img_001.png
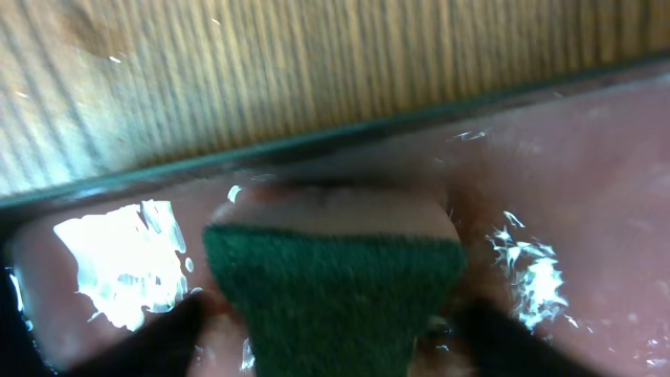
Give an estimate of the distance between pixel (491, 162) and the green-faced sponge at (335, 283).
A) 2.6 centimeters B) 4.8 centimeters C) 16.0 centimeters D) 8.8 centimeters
B
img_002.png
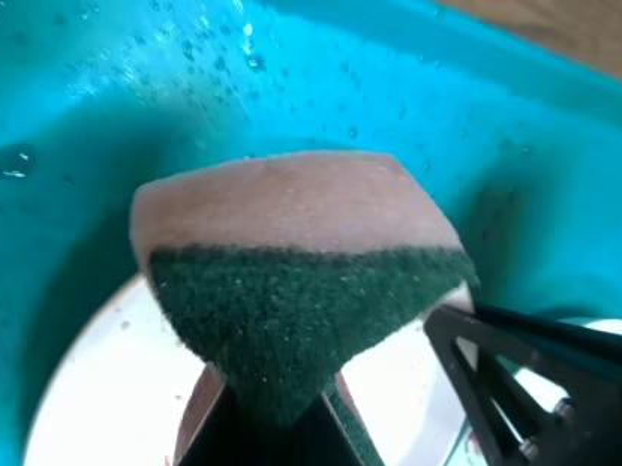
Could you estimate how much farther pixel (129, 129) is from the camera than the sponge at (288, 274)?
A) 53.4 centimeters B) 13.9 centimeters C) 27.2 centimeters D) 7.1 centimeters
D
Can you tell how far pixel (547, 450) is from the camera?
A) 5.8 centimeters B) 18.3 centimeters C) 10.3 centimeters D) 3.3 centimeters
B
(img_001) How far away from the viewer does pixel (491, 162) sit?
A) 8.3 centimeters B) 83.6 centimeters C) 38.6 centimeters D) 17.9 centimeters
A
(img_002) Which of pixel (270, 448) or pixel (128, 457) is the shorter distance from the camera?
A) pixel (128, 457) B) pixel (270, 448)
B
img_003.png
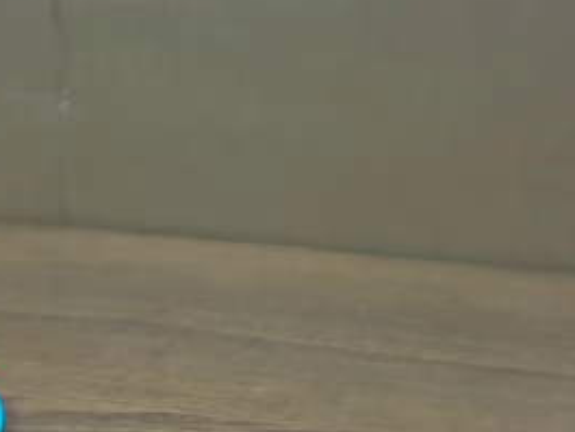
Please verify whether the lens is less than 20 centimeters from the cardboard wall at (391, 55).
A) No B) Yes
A
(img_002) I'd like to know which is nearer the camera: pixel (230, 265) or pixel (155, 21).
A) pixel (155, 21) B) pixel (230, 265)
B
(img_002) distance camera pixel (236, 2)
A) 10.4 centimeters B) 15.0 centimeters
B
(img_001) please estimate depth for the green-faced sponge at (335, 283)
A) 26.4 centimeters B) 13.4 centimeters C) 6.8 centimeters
C
